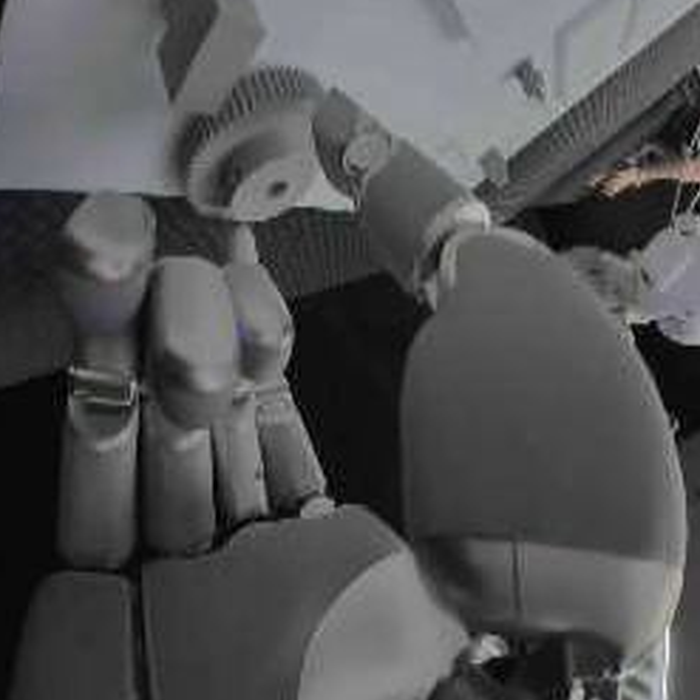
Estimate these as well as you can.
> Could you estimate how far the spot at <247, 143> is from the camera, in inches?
~4.4 inches
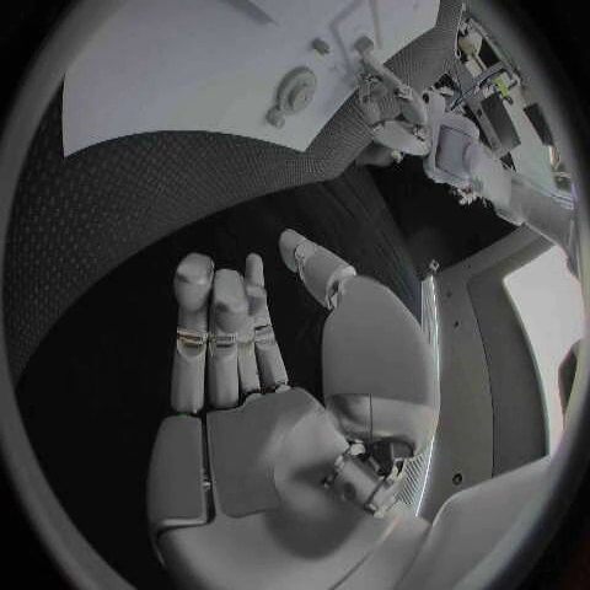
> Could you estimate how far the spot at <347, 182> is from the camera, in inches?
~57.6 inches
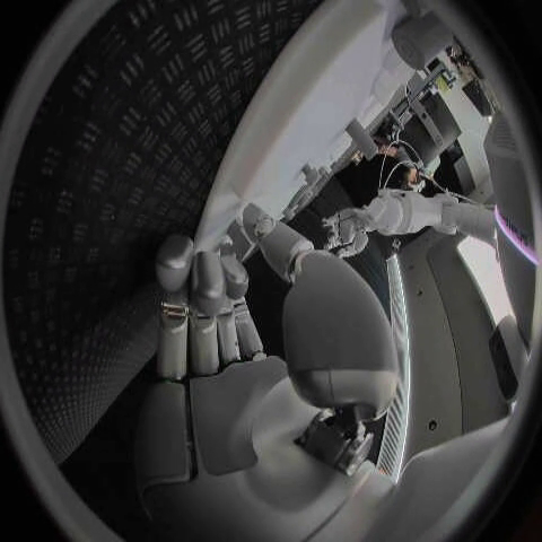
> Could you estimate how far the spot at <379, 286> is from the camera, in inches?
~75.1 inches
